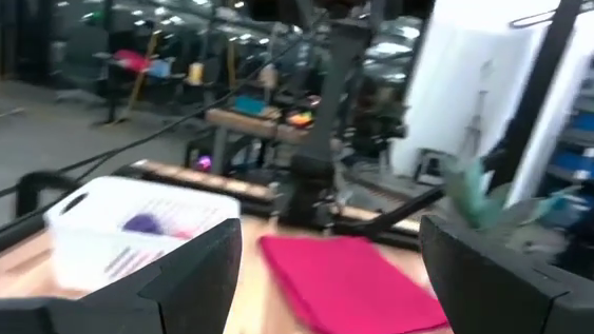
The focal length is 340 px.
Question: Let me know whether the point at [98, 58] is farther from the camera than 3 m. True or false?
Answer: True

Question: I'm trying to figure out if the point at [81, 87] or the point at [303, 328] is closer to the camera. Which? Reply in plain English.
Answer: Going with the point at [303, 328].

Question: Length of the straight line joining the point at [484, 69] and the point at [493, 78]? Give it in metres. Reply in plain English.
Answer: roughly 0.17 m

